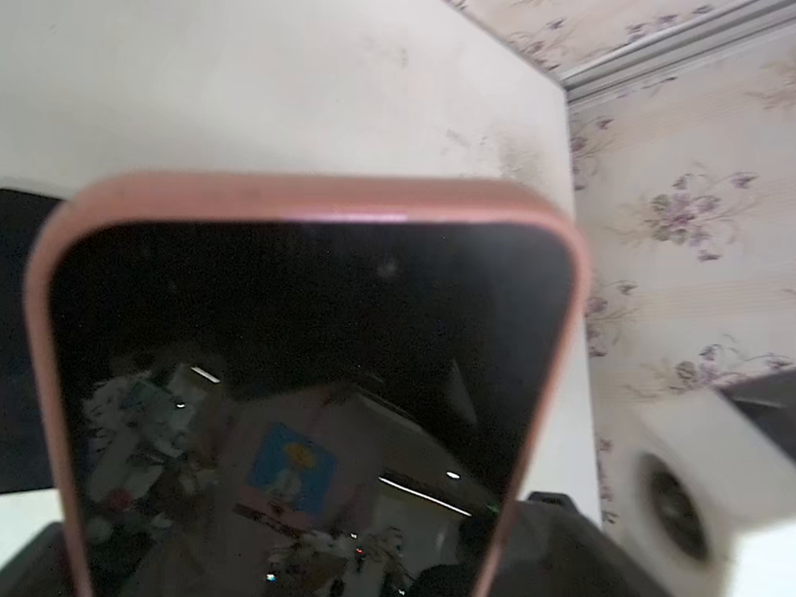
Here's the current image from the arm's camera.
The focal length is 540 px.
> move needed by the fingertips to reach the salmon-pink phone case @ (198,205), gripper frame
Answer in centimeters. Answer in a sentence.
Using the gripper's own axes, the move from the fingertips to the salmon-pink phone case is 1.3 cm to the left, 6.3 cm up and 0.3 cm back.
